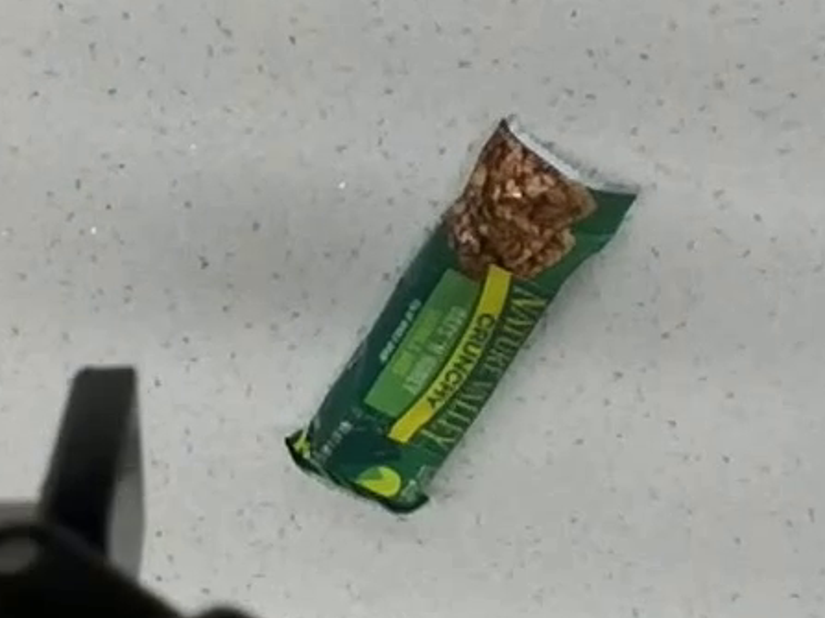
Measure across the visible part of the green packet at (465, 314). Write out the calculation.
Physical span ≈ 12.5 cm
Edge pixels: (349, 489), (567, 164)
Span in pixels = √((567 - 349)² + (489 - 164)²) = 391 px
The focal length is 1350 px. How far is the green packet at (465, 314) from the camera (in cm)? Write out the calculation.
Distance = focal length · physical span / span in pixels = 1350 · 12.5 / 391 = 43.2 cm
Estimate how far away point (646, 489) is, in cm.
46.4
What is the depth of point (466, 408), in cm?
42.3
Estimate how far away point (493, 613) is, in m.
0.487
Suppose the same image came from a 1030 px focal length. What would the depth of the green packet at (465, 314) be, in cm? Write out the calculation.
Distance = focal length · physical span / span in pixels = 1030 · 12.5 / 391 = 32.9 cm
